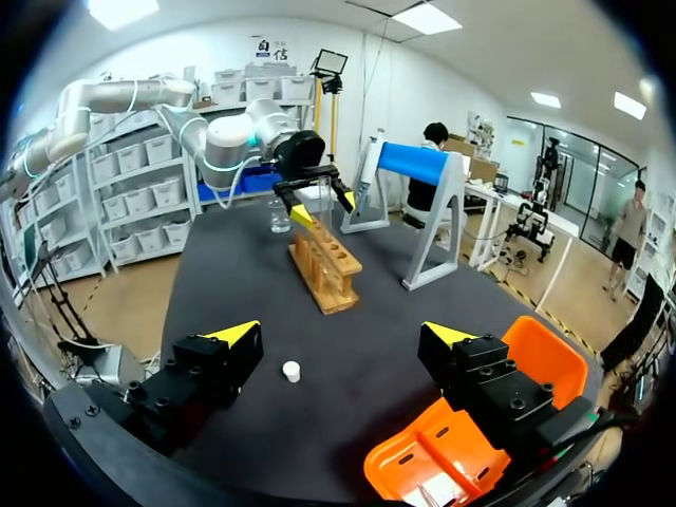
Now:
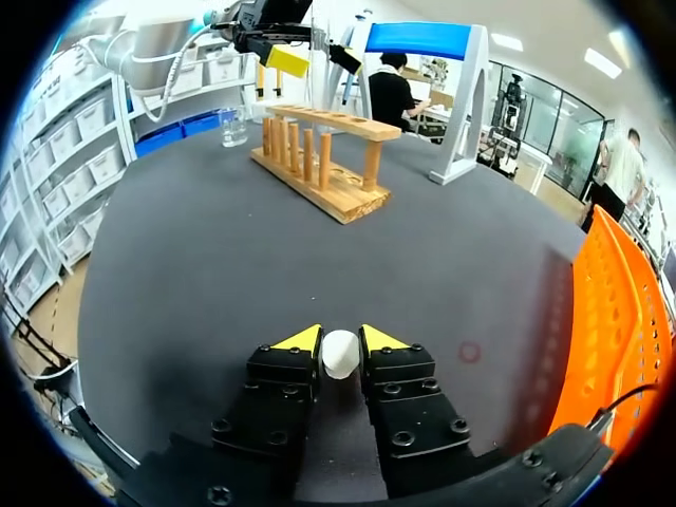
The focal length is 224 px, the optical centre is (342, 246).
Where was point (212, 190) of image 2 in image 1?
[259, 273]
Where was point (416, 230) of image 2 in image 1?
[365, 325]
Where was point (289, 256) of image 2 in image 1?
[291, 327]
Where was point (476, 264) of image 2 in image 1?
[393, 351]
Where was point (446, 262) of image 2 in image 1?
[372, 347]
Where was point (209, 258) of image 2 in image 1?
[252, 318]
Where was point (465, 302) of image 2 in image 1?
[369, 370]
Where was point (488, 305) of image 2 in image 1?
[384, 375]
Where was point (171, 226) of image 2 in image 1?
[231, 292]
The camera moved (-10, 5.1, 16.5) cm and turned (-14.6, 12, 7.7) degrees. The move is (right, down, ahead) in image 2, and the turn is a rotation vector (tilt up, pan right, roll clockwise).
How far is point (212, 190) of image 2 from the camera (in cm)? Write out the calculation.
Match in image 1: (259, 273)
Lens distortion: too large to triangulate
Estimated depth ≈ 25.6 cm
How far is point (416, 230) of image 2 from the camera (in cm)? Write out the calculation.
Match in image 1: (365, 325)
Lens distortion: small
With the camera's turn undone = (365, 325) rotated by (14.6, -12, -7.7) degrees = (324, 264)
Shift in x = 324 - 416 = -92 px
Pixels from centre = 324 - 342 = -18 px
Depth = (focal length · move right - pixels from centre · move ahead) / shift = (224 · (-10) - (-18) · 16.5) / (-92) = (-2240 - (-297)) / (-92) = -1943 / (-92) = 21.1 cm
